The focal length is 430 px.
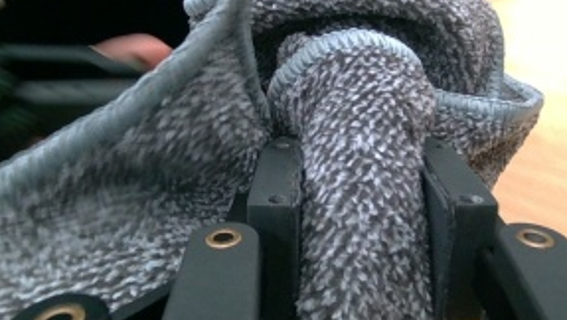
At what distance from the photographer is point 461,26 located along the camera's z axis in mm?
106

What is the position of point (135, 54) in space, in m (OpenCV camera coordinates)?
(-0.061, -0.044, 0.182)

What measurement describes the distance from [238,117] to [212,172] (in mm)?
15

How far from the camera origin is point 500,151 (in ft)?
0.406

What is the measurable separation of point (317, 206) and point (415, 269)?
0.070 feet

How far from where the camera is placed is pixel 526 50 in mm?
353

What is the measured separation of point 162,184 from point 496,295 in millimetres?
75

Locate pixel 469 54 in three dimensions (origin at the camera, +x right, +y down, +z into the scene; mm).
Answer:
(50, -28, 110)

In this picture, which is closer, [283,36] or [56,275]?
[56,275]

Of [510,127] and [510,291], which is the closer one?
[510,291]

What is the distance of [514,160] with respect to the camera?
267mm

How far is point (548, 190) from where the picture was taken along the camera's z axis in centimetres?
24.1

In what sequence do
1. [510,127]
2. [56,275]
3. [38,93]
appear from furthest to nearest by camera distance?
[38,93]
[510,127]
[56,275]

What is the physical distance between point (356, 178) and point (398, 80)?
25 mm

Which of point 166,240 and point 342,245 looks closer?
point 342,245

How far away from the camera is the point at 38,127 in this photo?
166 millimetres

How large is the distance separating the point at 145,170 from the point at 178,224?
0.048 ft

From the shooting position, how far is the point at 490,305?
69mm

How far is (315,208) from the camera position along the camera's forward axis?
80 mm

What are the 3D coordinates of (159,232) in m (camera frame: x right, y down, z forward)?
(-0.028, 0.016, 0.099)

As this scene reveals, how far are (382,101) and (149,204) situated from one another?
0.058 metres

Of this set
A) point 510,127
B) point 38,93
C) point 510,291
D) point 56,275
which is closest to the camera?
point 510,291

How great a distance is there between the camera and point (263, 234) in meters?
0.072
